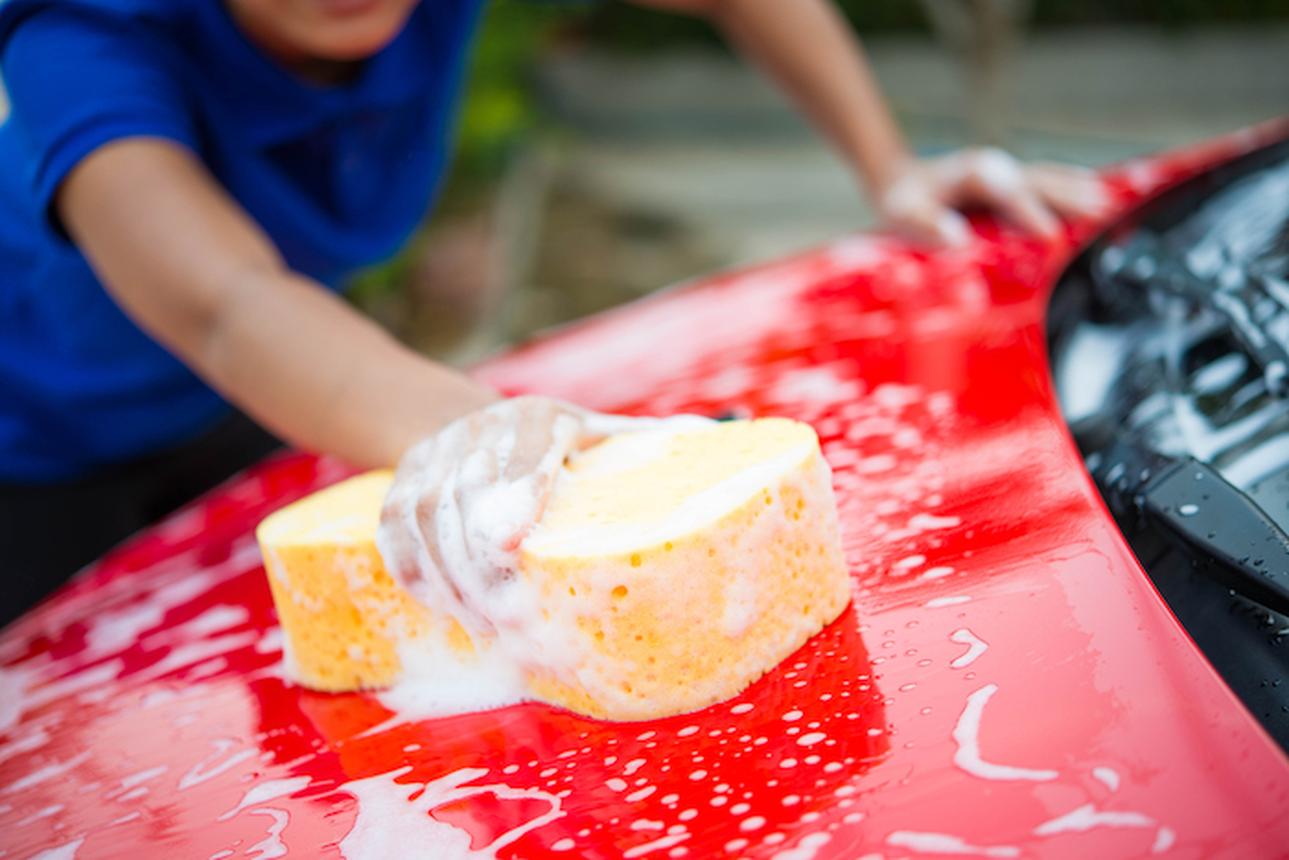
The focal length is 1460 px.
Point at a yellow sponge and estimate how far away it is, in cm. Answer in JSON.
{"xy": [595, 579], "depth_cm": 49.2}
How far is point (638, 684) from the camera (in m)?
0.504
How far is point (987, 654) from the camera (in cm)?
48.1
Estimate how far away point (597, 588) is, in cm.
49.3
